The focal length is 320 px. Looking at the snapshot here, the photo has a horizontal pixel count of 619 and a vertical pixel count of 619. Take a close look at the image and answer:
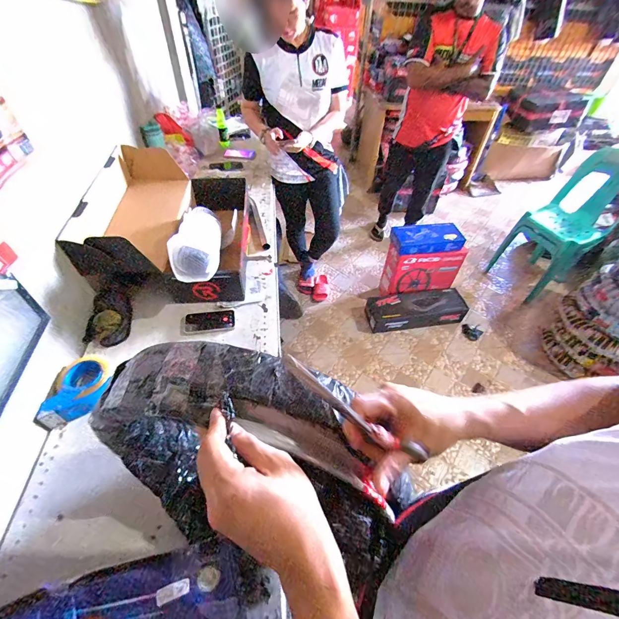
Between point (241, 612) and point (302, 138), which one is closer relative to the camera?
point (241, 612)

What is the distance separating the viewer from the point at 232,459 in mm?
269

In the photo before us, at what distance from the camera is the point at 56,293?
0.803 metres

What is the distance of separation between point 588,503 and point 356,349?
1.549m

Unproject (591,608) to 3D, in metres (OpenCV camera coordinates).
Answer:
(0.157, 0.166, 0.178)

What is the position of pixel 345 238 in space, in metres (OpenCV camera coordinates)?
(0.261, -0.506, 2.298)

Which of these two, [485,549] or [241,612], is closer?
[485,549]

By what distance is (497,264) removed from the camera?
2.198m

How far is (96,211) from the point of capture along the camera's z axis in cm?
93.0

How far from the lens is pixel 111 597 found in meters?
0.482

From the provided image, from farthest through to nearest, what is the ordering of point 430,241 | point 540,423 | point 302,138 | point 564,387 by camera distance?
point 430,241
point 302,138
point 564,387
point 540,423

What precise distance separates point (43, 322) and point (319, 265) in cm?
160.0

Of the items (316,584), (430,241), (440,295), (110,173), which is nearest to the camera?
(316,584)

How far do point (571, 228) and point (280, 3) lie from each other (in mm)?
1898

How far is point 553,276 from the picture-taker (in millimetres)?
2117

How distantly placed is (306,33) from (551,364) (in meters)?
1.953

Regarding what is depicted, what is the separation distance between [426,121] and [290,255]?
104.5 centimetres

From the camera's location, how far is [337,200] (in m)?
1.628

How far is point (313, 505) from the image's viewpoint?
0.891ft

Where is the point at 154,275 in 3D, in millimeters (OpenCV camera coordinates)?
(-441, -97, 916)

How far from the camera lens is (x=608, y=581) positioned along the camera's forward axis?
0.593 ft

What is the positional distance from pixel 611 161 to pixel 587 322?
1202mm

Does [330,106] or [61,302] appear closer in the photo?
[61,302]
